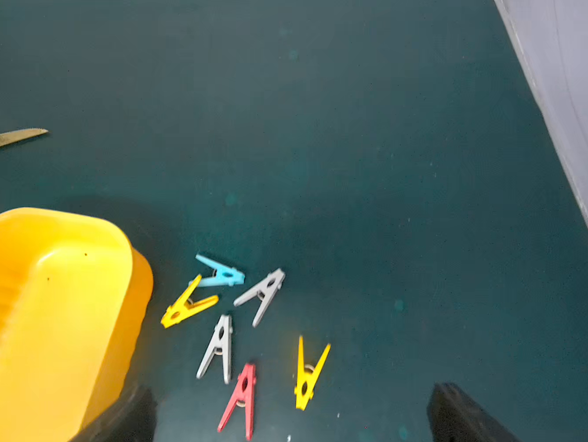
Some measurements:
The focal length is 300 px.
the blue clothespin at (x=230, y=276) L-R distance from jaws: 6 centimeters to the left
end effector to the yellow clothespin at (x=183, y=309) axial: 18 centimeters
gripper advance to level with the red clothespin at (x=244, y=392): 13 centimeters
the red clothespin at (x=244, y=392) left or right of hand: left
gripper tip distance to the grey clothespin at (x=267, y=287): 21 centimeters
fingertip plane to the blue clothespin at (x=230, y=276): 20 centimeters
left/right shift for the yellow clothespin at (x=183, y=309): 11 centimeters to the left
